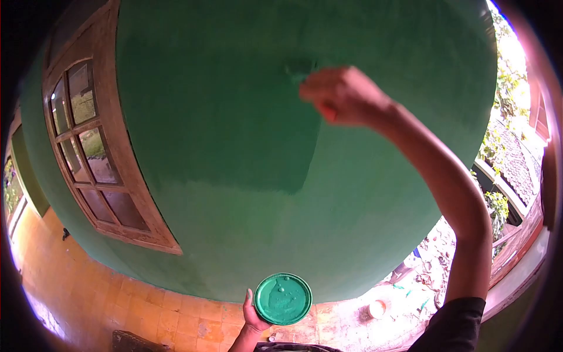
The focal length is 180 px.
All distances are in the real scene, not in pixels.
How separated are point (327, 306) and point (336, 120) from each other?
1580 millimetres

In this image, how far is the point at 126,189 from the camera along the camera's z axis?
0.506m

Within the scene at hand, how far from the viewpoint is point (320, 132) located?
15.59 inches

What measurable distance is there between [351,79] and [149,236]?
0.959 m

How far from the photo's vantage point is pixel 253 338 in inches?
14.52

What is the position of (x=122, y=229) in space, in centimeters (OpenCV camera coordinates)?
(-85.4, 24.2, 67.4)

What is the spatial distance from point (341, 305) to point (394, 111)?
5.307 feet

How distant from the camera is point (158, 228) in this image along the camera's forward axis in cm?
62.5

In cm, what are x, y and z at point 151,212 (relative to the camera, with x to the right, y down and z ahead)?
(-49.7, 10.5, 56.1)

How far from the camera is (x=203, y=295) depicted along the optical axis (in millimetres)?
1198

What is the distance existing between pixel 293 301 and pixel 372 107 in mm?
538

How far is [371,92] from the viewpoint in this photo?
0.646 ft

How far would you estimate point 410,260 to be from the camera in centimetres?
123.9

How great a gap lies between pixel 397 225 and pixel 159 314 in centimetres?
180.7

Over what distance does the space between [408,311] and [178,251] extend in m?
2.021

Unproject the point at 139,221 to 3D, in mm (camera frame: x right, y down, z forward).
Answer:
(-669, 174, 654)

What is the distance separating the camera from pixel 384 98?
0.202 metres

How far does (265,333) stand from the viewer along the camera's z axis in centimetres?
105.6
